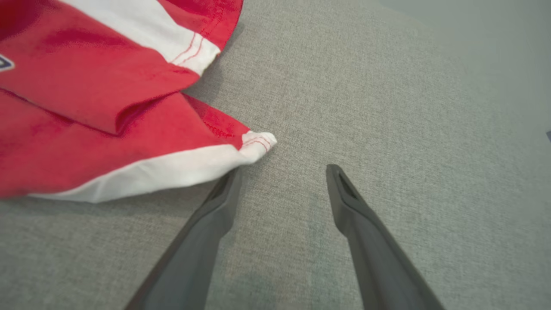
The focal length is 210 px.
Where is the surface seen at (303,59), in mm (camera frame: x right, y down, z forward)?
(24, -78, 175)

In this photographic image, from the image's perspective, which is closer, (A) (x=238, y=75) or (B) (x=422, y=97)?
(A) (x=238, y=75)

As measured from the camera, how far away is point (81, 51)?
0.309 feet

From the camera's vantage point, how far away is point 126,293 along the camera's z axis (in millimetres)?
92

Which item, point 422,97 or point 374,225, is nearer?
point 374,225

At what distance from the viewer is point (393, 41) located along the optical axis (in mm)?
226

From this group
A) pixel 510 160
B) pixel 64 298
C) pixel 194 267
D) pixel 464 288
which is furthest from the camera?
pixel 510 160

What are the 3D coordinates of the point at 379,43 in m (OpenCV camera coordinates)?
(0.108, -0.115, 0.217)

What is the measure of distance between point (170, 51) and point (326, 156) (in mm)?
110

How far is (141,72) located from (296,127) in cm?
9.2

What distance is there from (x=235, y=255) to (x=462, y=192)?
0.557ft

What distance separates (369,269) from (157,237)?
0.312 feet

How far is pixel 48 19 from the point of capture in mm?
89

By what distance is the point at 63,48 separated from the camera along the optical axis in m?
0.092

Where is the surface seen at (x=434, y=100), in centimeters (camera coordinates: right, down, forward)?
(15.0, -5.0, 19.5)

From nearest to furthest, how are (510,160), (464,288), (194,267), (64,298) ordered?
(194,267), (64,298), (464,288), (510,160)

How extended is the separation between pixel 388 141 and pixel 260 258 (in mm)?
123

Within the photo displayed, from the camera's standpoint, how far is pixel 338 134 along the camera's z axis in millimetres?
150

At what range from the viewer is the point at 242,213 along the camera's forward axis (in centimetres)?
11.5

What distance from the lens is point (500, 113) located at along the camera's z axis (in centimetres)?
22.0

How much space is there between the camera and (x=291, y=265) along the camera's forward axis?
4.33 inches

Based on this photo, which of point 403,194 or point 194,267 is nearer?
point 194,267

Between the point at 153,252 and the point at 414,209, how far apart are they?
0.156 m
